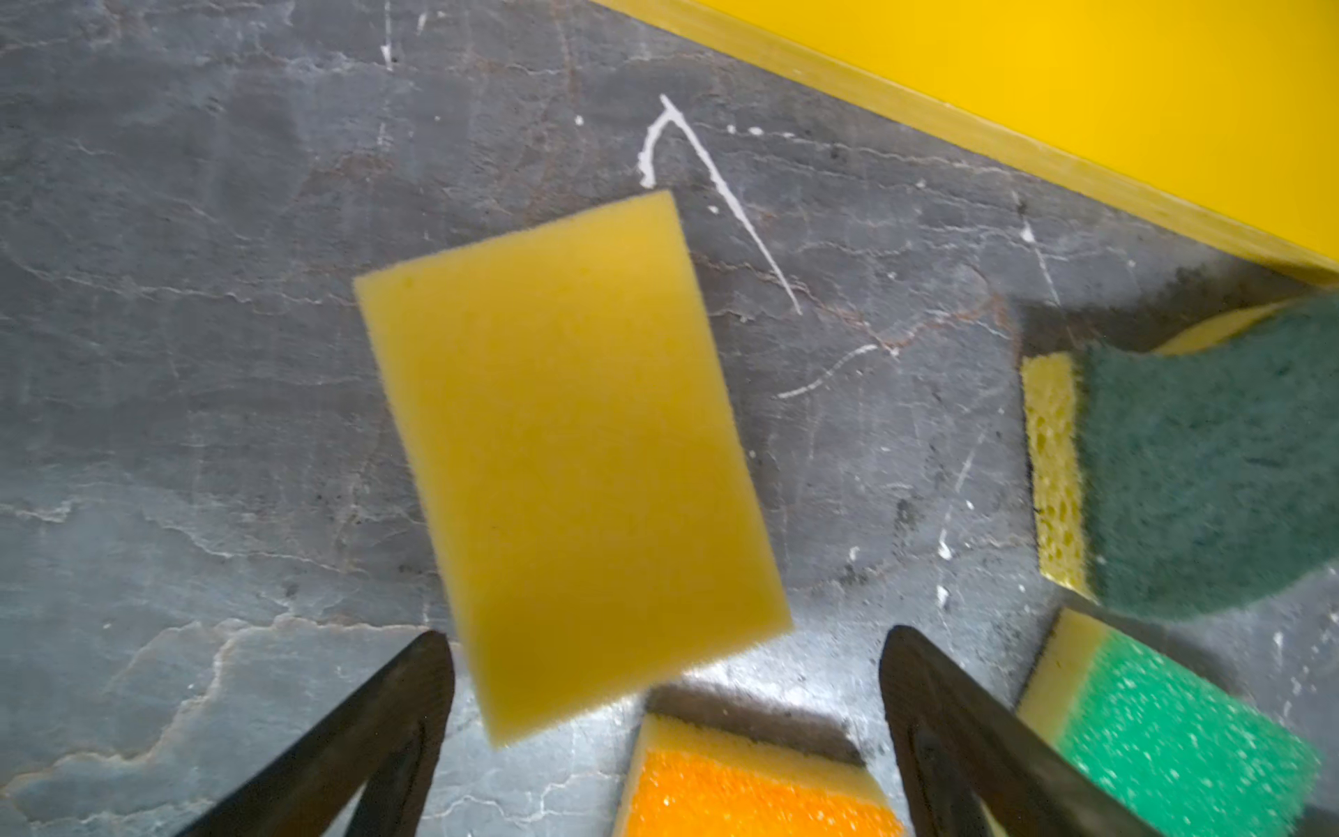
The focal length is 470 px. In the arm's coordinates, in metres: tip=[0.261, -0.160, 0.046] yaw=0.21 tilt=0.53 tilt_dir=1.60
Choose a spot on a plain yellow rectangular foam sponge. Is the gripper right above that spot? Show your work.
Plain yellow rectangular foam sponge: at (546, 350)
Where the gripper would land: (660, 648)
Gap right in the picture ~ -0.026 m
Gap up in the picture ~ 0.062 m
Picture right, in the arm's axes = (cos(yaw), sin(yaw)) = (cos(0.21), sin(0.21)) = (0.978, 0.208)
Picture up, in the arm's axes = (-sin(yaw), cos(yaw)) = (-0.208, 0.978)
Move = gap right * picture right + gap up * picture up = -0.026 * (0.978, 0.208) + 0.062 * (-0.208, 0.978) = (-0.038, 0.055) m
Goal = tip + move = (0.261, -0.160) + (-0.038, 0.055) = (0.223, -0.105) m
Distance to move = sqrt((-0.038)**2 + 0.055**2) = 0.067 m
Lined up (within 0.02 m)? 0.067 >= 0.02, so no
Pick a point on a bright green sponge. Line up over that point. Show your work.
Bright green sponge: at (1201, 765)
Where the gripper would land: (660, 648)
Gap right in the picture ~ 0.145 m
Gap up in the picture ~ -0.039 m
Picture right, in the arm's axes = (cos(yaw), sin(yaw)) = (cos(0.21), sin(0.21)) = (0.978, 0.208)
Picture up, in the arm's axes = (-sin(yaw), cos(yaw)) = (-0.208, 0.978)
Move = gap right * picture right + gap up * picture up = 0.145 * (0.978, 0.208) + (-0.039) * (-0.208, 0.978) = (0.150, -0.008) m
Goal = tip + move = (0.261, -0.160) + (0.150, -0.008) = (0.411, -0.168) m
Distance to move = sqrt(0.150**2 + (-0.008)**2) = 0.150 m
Lined up before the move (within 0.02 m)? 0.150 >= 0.02, so no
